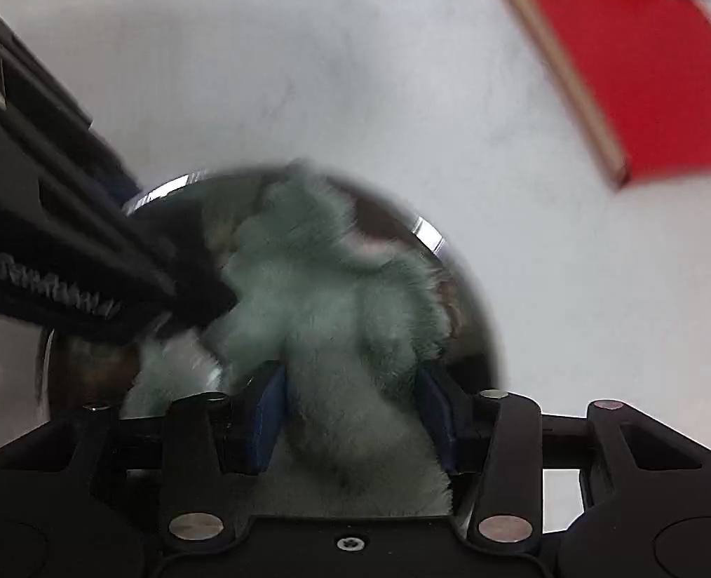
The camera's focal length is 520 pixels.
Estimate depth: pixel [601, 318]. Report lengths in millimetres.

~245mm

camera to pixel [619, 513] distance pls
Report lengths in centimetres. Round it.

~6cm

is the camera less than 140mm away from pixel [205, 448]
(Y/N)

Y

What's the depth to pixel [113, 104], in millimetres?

~219mm

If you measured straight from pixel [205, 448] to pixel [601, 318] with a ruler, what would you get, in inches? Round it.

~9in

